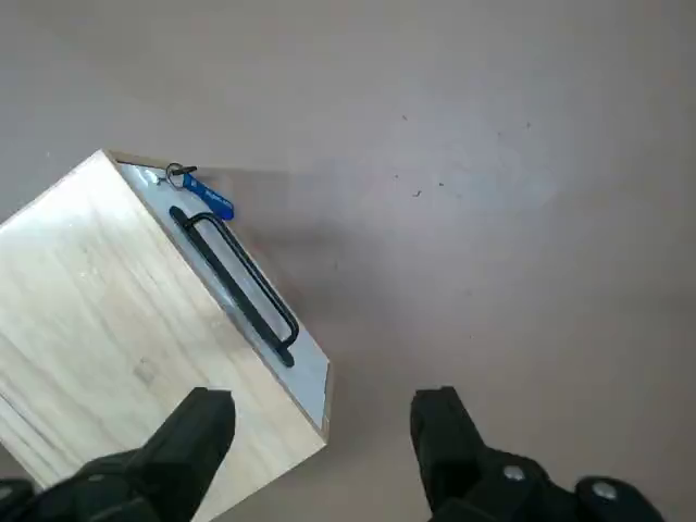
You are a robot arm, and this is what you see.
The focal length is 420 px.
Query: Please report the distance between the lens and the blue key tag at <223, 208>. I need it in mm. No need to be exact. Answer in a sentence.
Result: The blue key tag at <223, 208> is at a depth of 527 mm.
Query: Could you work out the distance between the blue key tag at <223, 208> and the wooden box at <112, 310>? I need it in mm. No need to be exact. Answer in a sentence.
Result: A straight line from the blue key tag at <223, 208> to the wooden box at <112, 310> would be 189 mm long.
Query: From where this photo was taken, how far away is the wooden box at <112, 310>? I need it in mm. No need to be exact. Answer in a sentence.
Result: The camera is separated from the wooden box at <112, 310> by 390 mm.
